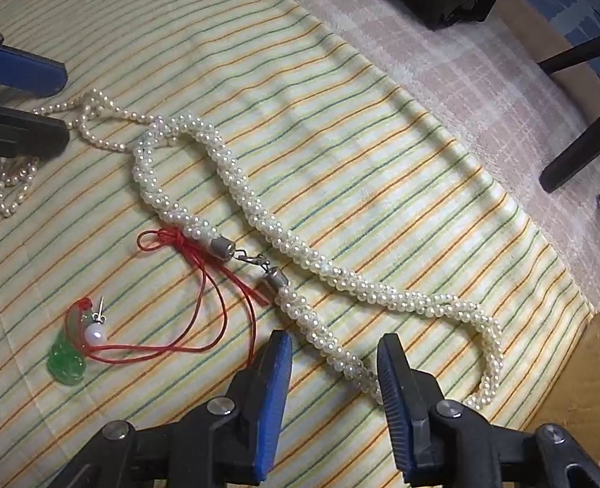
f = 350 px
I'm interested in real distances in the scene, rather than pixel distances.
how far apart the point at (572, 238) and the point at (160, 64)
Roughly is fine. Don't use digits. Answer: two hundred fifty-one millimetres
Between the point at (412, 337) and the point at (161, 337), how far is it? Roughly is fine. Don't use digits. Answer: ninety-seven millimetres
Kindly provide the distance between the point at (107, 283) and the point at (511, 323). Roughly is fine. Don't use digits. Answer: one hundred seventy-five millimetres
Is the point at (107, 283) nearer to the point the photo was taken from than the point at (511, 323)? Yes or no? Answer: yes
